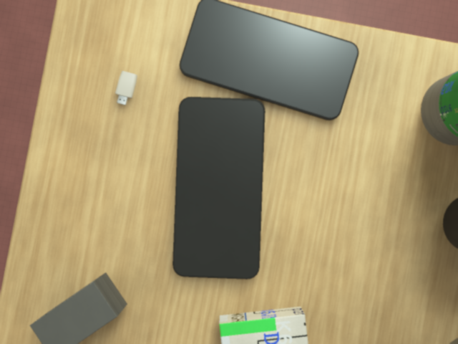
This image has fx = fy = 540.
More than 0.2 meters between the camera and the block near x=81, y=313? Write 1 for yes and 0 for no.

1

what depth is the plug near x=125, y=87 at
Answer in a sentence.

From where the picture was taken, the plug near x=125, y=87 is about 0.454 meters away.

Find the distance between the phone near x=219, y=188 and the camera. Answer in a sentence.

Along the camera's viewing axis, the phone near x=219, y=188 is 0.452 meters out.

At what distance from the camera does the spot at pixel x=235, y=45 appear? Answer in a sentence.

The camera's distance to the spot at pixel x=235, y=45 comes out to 0.453 meters.

